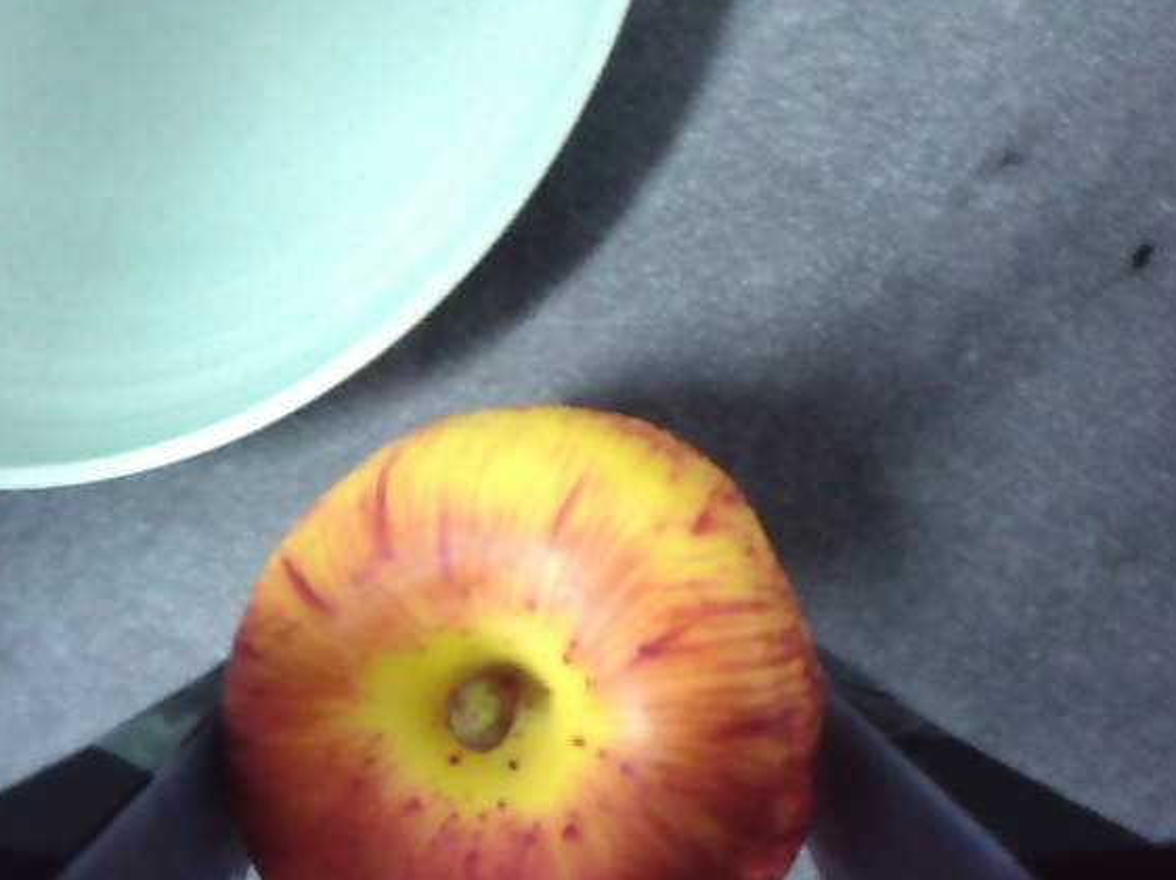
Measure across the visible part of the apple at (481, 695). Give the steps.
Actual size ≈ 6.3 cm
Endpoints: (225, 695), (822, 695)
Size in the image = 822 - 225 = 597 px
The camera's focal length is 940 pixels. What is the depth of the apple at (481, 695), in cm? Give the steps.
Distance from the camera = focal length · actual size / size in the image = 940 · 6.3 / 597 = 9.9 cm
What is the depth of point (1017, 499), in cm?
14.8
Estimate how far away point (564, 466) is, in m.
0.097
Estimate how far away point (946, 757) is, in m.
0.098
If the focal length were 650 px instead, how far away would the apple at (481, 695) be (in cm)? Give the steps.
Distance from the camera = focal length · actual size / size in the image = 650 · 6.3 / 597 = 6.9 cm
